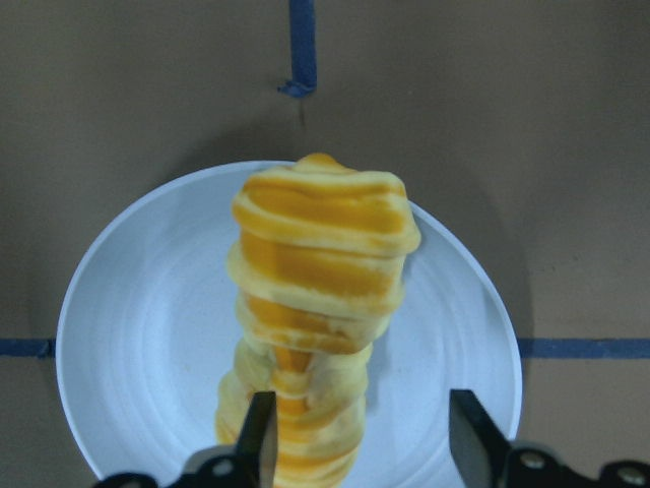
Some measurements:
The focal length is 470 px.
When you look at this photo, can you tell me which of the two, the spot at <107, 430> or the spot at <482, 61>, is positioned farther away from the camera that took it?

The spot at <107, 430>

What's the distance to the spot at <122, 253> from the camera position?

Approximately 19.9 cm

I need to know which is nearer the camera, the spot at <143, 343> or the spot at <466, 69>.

The spot at <466, 69>

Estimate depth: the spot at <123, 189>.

Approximately 21.4 cm

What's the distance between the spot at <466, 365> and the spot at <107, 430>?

Approximately 16.9 cm

